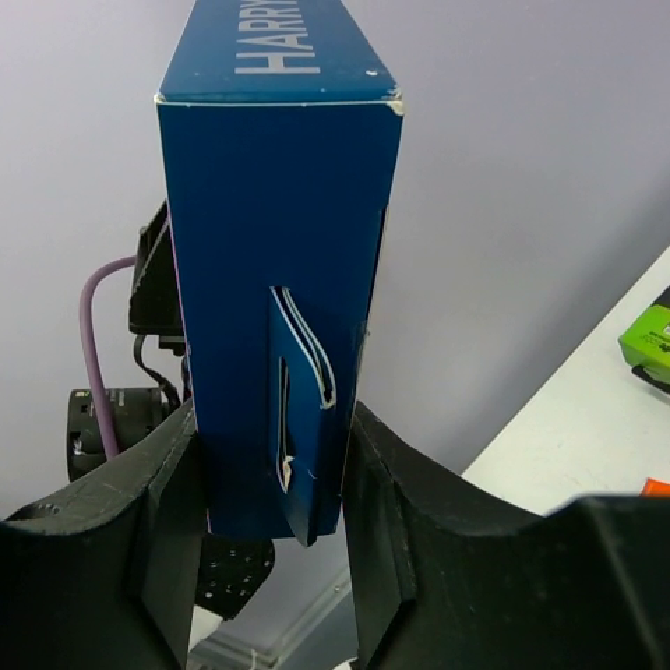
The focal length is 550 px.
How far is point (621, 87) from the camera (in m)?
0.613
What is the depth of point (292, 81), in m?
0.080
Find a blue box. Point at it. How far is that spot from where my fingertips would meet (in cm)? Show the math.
Where the fingertips would meet: pixel (265, 402), depth ≈ 14.9 cm
Blue box: pixel (281, 105), depth ≈ 7.6 cm
Ahead = object depth - fingertip depth = 7.6 - 14.9 = -7.3 cm
Right of the fingertips ≈ 0.4 cm
Down from the fingertips ≈ -5.1 cm
Total distance = √(ahead² + right² + down²) = √((-7.3)² + 0.4² + (-5.1)²) = 8.9 cm
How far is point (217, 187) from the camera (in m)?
0.084
